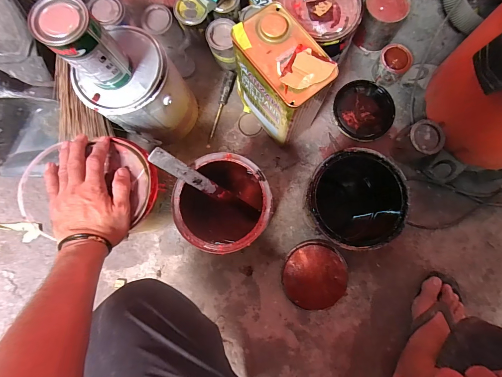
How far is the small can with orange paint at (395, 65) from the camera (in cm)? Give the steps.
Edge pixels: (402, 44), (382, 85)
Real size ~ 11.1 cm
Size in pixels = sqrt((402 - 382)**2 + (85 - 44)**2) = 46 px
Focal length ~ 280 px
Distance from the camera = focal length * real size / size in pixels = 280 * 11.1 / 46 = 67.6 cm
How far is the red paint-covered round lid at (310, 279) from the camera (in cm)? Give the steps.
Edge pixels: (315, 239), (315, 310)
Real size ~ 15.9 cm
Size in pixels = 310 - 239 = 71 px
Distance from the camera = focal length * real size / size in pixels = 280 * 15.9 / 71 = 62.7 cm
